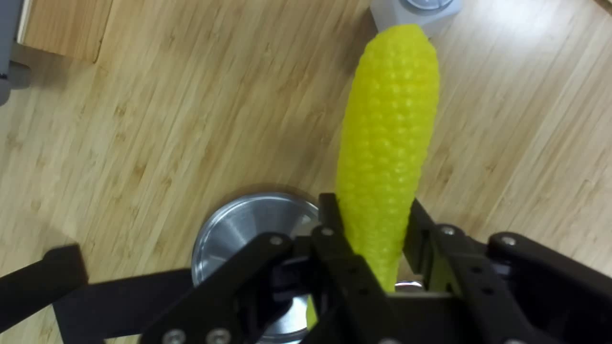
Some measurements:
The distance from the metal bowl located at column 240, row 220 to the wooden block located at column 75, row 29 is 17.0 cm.
